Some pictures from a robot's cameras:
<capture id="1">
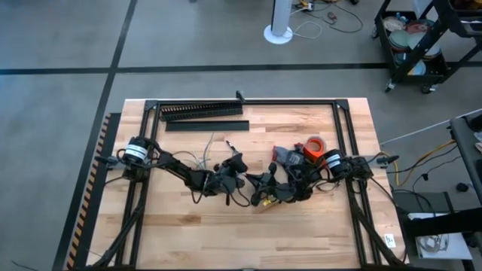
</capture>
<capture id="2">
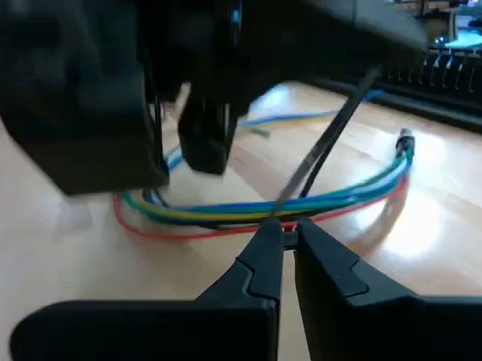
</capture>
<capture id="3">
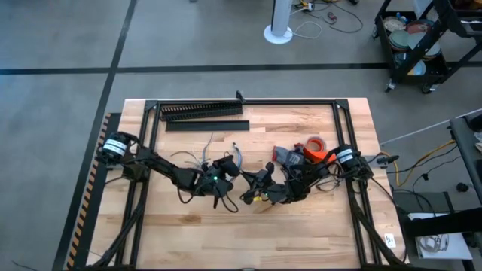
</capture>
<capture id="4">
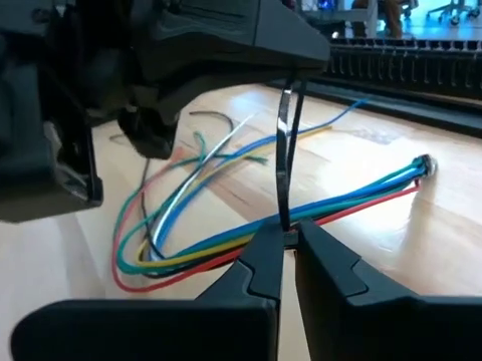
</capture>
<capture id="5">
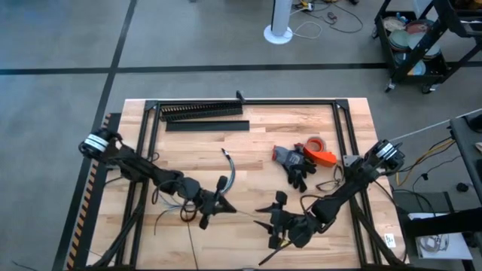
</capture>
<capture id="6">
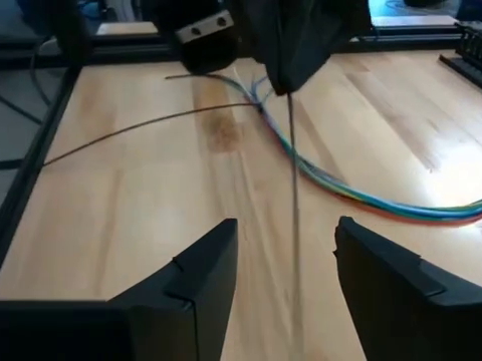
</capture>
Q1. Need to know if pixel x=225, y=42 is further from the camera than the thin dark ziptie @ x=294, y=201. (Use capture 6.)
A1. No

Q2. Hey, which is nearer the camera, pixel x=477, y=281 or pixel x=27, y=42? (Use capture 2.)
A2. Pixel x=27, y=42

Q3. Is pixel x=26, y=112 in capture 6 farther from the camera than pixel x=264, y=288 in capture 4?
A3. Yes

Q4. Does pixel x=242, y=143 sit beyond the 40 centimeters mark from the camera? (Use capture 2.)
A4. No

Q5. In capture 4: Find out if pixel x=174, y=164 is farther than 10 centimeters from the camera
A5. Yes

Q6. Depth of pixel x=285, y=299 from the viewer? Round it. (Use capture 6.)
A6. About 23 centimeters

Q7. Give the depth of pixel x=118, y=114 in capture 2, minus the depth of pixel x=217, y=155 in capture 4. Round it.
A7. -22 centimeters

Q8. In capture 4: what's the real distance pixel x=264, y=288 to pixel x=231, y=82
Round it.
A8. About 11 centimeters

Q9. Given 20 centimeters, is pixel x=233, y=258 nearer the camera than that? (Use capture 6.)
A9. Yes

